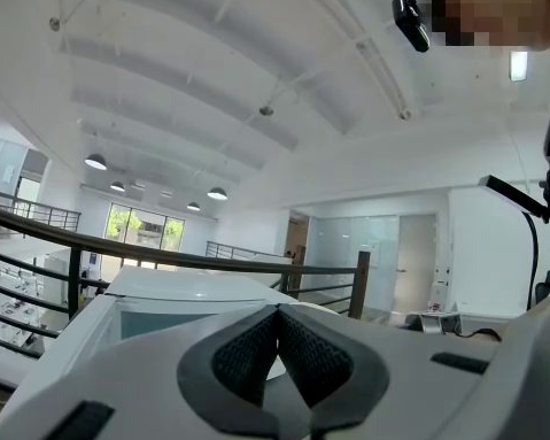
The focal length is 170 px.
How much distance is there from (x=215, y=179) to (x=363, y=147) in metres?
4.99

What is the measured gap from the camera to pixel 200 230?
20.828ft

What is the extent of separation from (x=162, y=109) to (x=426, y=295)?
7672 millimetres

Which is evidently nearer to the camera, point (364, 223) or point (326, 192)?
point (326, 192)

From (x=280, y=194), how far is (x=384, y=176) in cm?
248.8

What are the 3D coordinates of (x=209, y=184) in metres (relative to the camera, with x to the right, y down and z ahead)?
(-2.505, -1.357, 6.358)

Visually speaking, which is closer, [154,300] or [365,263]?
[154,300]

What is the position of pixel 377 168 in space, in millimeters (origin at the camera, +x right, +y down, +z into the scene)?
(1760, -888, 2672)

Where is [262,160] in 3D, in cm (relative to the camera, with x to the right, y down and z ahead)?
(-39.2, -184.1, 517.9)

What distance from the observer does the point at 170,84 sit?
2525 millimetres

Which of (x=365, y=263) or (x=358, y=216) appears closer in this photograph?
(x=365, y=263)

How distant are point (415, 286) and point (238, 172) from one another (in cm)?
616.3

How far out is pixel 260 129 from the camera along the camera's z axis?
3709mm

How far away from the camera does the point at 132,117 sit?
3211 millimetres

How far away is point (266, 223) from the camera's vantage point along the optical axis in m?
5.12

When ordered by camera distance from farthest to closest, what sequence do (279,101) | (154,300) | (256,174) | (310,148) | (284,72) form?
(256,174)
(310,148)
(279,101)
(284,72)
(154,300)

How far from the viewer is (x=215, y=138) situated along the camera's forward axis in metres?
4.38

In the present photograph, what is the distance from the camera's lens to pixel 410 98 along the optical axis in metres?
2.00

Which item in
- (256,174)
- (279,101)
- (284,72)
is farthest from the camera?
(256,174)

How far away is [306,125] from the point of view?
140.42 inches

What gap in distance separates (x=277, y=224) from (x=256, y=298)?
434.2cm

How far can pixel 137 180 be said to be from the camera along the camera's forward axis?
5399mm

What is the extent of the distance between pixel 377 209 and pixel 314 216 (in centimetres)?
207.4
